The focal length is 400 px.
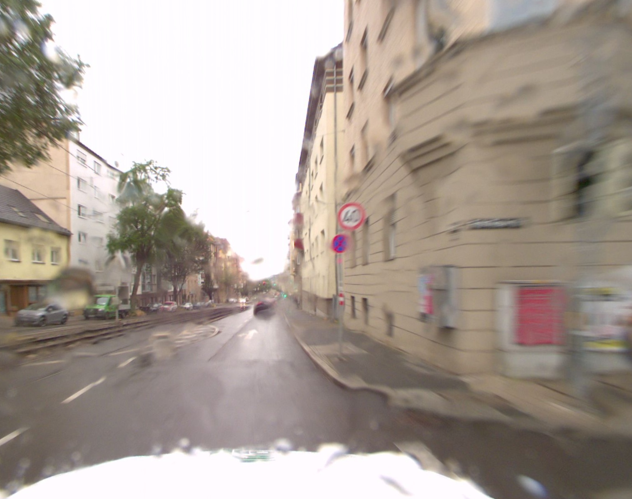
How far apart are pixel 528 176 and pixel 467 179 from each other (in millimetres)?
893

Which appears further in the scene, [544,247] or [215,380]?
[544,247]

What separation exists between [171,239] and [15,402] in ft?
135

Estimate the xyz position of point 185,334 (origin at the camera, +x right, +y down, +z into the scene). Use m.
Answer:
(-5.52, 3.49, 16.02)

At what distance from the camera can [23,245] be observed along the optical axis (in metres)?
28.0

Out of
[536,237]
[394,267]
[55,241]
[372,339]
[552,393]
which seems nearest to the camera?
[552,393]

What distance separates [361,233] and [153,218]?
32.6 metres

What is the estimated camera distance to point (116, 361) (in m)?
8.80

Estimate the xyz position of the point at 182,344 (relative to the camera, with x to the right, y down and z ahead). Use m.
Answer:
(-4.40, 3.06, 12.38)

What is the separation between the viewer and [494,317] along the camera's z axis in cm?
723

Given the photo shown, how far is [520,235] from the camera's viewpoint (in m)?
7.34

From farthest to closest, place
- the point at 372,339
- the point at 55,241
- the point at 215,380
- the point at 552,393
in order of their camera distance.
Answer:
the point at 55,241, the point at 372,339, the point at 215,380, the point at 552,393

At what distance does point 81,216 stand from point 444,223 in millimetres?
38667

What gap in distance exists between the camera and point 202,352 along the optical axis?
10398mm

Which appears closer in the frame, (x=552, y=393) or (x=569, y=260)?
(x=552, y=393)

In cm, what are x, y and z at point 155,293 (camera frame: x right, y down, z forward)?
(-2582, 676, 6062)

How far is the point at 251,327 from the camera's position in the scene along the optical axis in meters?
20.1

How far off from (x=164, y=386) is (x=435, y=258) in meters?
5.63

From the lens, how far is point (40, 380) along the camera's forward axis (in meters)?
6.54

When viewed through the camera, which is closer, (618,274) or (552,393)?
(552,393)

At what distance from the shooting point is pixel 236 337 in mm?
14836

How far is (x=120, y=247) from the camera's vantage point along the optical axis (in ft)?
120

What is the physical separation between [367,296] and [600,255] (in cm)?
777
